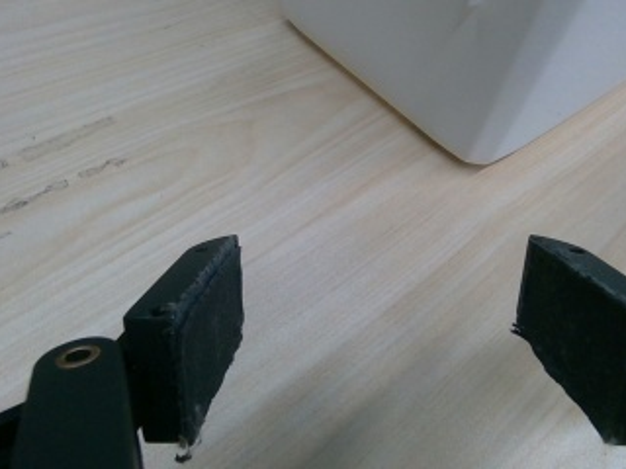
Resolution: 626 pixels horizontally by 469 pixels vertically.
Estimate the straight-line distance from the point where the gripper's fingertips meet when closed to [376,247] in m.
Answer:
0.051

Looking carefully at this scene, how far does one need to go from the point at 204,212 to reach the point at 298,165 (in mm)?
45

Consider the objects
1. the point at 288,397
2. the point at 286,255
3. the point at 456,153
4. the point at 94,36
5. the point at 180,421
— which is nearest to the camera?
the point at 180,421

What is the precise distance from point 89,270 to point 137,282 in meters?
0.018

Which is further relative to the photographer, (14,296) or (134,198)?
(134,198)

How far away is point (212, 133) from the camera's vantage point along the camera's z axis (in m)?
0.195

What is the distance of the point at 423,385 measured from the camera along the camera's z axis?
0.133 m

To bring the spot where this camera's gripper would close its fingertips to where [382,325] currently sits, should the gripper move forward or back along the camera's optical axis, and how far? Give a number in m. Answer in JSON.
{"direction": "forward", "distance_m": 0.032}

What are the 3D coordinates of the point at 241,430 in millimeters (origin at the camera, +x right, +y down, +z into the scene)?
(-21, 57, 125)

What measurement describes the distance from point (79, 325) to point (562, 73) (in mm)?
191

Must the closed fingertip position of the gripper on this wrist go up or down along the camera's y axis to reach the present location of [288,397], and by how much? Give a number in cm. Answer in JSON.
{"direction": "down", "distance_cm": 4.2}

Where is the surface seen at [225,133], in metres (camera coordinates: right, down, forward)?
(-0.039, -0.046, 0.195)

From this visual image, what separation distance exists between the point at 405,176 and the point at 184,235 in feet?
0.312

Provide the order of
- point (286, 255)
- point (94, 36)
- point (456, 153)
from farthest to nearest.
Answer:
1. point (94, 36)
2. point (456, 153)
3. point (286, 255)

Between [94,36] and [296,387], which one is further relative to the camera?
[94,36]

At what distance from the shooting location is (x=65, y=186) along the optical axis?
0.174m

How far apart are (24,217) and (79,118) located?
0.056m

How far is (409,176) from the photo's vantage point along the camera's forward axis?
18.5 cm

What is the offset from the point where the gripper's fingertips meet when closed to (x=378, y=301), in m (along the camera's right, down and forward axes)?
(0.005, 0.016, 0.037)

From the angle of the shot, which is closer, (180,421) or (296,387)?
(180,421)

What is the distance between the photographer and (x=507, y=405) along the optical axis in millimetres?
130

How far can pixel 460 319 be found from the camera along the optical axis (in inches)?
5.79

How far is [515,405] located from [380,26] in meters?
0.158

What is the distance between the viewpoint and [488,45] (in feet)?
0.474

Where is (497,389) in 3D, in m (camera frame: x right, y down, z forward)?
(0.060, 0.051, 0.133)

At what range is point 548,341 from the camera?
0.085m

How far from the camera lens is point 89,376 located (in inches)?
2.50
